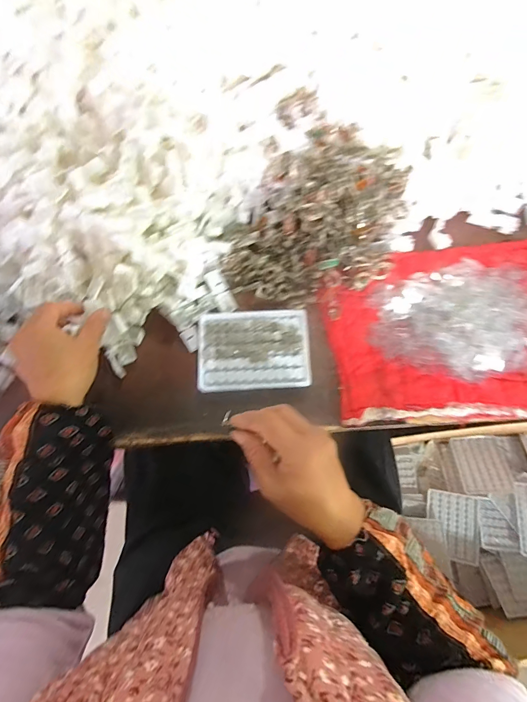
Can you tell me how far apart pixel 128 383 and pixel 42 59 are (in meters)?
0.37

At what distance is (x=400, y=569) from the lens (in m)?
0.29

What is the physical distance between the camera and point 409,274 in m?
0.45

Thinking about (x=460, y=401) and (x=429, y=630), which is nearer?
(x=429, y=630)

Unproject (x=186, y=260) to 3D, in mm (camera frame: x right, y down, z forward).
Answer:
(-92, -108, 429)

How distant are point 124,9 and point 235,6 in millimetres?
119

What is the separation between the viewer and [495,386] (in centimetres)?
40.4

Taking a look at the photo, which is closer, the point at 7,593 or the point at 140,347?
the point at 7,593

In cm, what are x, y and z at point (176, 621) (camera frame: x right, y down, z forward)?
(-6.5, 20.3, 26.7)

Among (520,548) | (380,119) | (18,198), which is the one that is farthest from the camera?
(520,548)

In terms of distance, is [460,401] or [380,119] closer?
[460,401]

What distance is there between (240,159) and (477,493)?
28.71 inches

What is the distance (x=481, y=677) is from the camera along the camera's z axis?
276mm

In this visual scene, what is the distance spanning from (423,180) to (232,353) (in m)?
0.34

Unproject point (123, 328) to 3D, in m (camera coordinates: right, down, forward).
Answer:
(-0.171, -0.028, 0.438)

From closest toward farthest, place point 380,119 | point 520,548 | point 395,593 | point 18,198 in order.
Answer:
point 395,593, point 18,198, point 380,119, point 520,548

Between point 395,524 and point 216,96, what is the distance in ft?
1.69

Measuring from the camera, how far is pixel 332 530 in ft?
0.97

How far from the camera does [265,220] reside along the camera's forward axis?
1.566 feet

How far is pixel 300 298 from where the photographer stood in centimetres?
44.8

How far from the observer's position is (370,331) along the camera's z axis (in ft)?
1.42

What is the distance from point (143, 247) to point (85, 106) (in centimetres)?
17.6

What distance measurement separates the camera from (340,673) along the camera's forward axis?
0.644 feet
